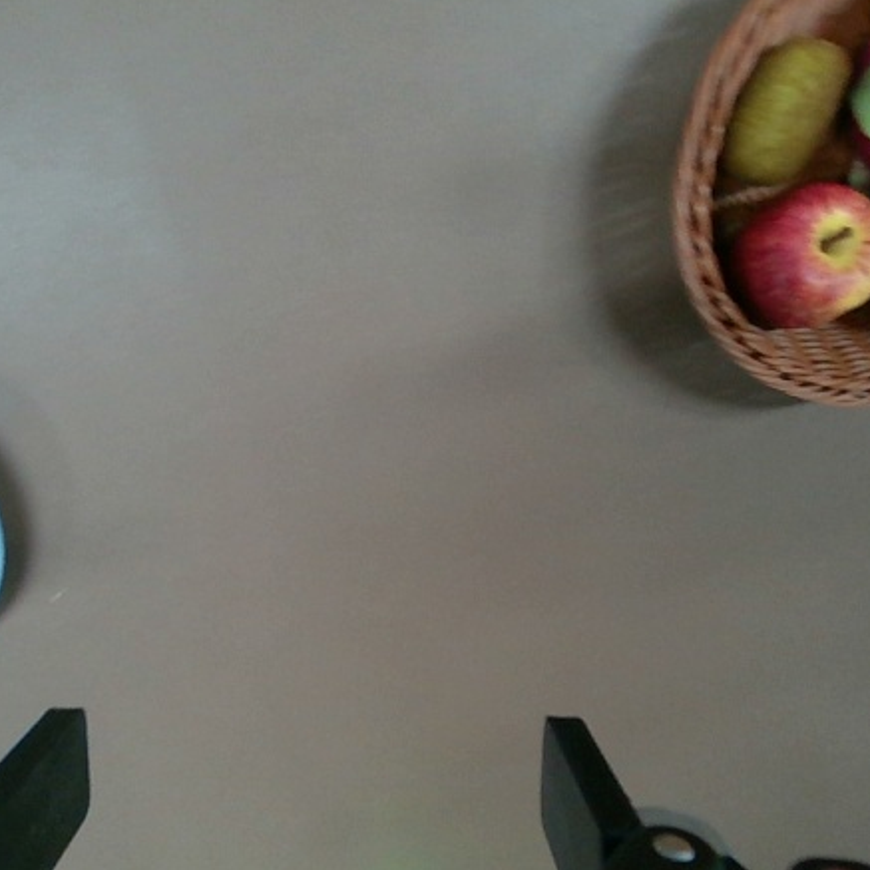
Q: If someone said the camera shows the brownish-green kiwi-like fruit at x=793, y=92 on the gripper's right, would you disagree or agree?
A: agree
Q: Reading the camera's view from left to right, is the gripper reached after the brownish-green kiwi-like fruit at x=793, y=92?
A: no
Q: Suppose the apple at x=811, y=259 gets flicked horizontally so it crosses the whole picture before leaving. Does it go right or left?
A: left
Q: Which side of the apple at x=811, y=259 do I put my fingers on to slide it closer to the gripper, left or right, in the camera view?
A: right
